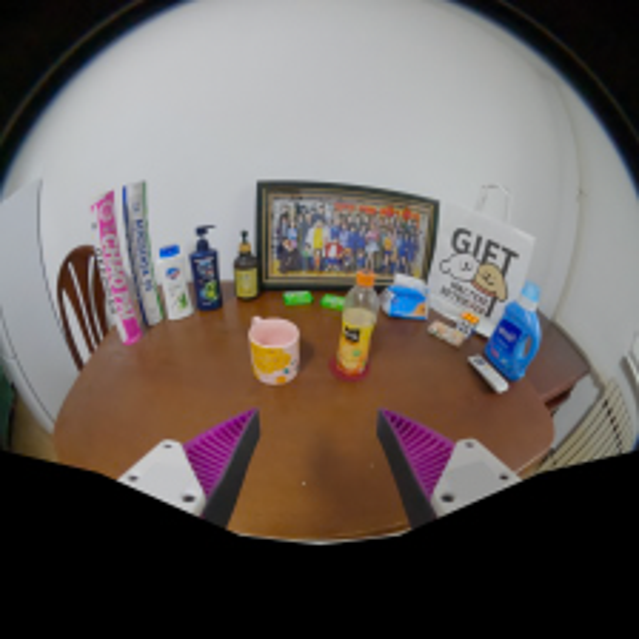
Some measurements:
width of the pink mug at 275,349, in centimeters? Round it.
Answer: 9 centimeters
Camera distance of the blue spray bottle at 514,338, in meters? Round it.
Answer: 0.48 meters
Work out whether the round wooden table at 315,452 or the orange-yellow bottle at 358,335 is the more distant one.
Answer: The orange-yellow bottle
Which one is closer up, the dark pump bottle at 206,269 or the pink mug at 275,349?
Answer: The pink mug
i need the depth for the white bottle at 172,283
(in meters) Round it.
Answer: 0.57 meters
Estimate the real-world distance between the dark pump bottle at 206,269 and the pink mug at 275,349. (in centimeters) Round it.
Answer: 35 centimeters
